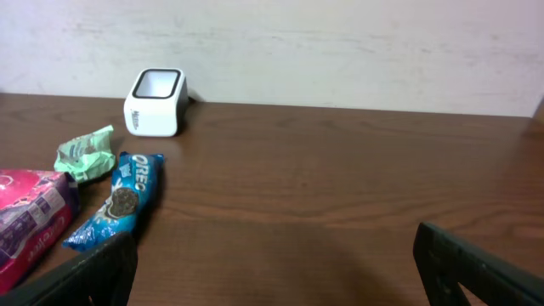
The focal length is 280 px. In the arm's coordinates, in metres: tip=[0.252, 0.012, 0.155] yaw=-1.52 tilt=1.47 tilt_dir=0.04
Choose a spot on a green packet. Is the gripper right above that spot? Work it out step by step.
Green packet: pixel (86, 157)
Spot straight below the gripper: below the image
Gap right in the image ≈ -0.235 m
Gap up in the image ≈ 0.237 m
Image right, in the arm's axes = (cos(yaw), sin(yaw)) = (cos(-1.52), sin(-1.52)) = (0.051, -0.999)
Image up, in the arm's axes = (-sin(yaw), cos(yaw)) = (0.999, 0.051)
Move = gap right × image right + gap up × image up = -0.235 × (0.051, -0.999) + 0.237 × (0.999, 0.051) = (0.225, 0.247) m
New position = tip + move = (0.252, 0.012) + (0.225, 0.247) = (0.477, 0.259) m
Length of the move = √(0.225² + 0.247²) = 0.334 m
Lined up (within 0.02 m)? 0.334 ≥ 0.02, so no
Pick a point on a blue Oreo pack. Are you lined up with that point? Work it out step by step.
Blue Oreo pack: pixel (134, 178)
Spot straight below the gripper: below the image
Gap right in the image ≈ -0.151 m
Gap up in the image ≈ 0.189 m
Image right, in the arm's axes = (cos(yaw), sin(yaw)) = (cos(-1.52), sin(-1.52)) = (0.051, -0.999)
Image up, in the arm's axes = (-sin(yaw), cos(yaw)) = (0.999, 0.051)
Move = gap right × image right + gap up × image up = -0.151 × (0.051, -0.999) + 0.189 × (0.999, 0.051) = (0.181, 0.160) m
New position = tip + move = (0.252, 0.012) + (0.181, 0.160) = (0.433, 0.172) m
Length of the move = √(0.181² + 0.160²) = 0.242 m
Lined up (within 0.02 m)? 0.242 ≥ 0.02, so no
